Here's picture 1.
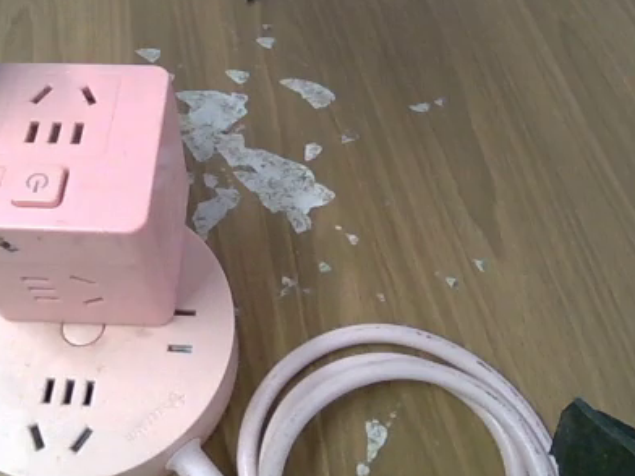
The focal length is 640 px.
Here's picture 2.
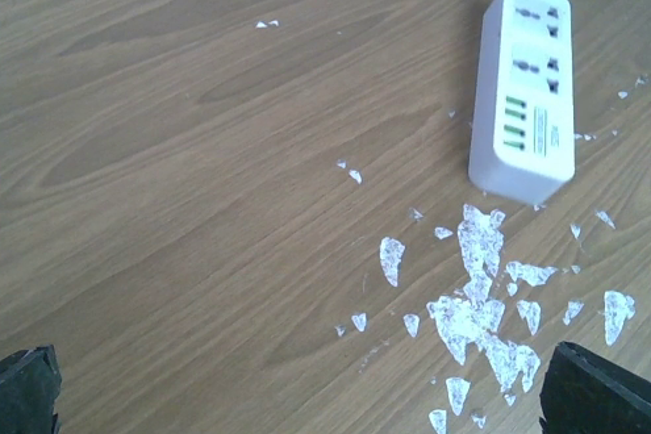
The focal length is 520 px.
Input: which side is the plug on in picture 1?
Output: left
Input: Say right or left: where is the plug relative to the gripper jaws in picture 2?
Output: right
